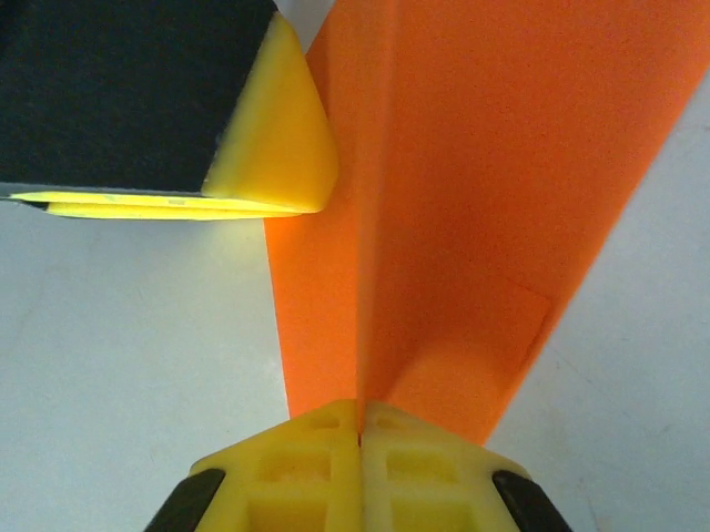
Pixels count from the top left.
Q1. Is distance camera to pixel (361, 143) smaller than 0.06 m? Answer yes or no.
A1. No.

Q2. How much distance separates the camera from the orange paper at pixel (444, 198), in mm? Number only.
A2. 107

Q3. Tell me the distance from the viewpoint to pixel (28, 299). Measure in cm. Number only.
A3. 17.1

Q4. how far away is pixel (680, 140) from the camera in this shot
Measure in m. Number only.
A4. 0.087

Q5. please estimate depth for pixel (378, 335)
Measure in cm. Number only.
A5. 11.0

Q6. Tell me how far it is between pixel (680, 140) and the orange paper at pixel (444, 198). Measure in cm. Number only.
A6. 4.9

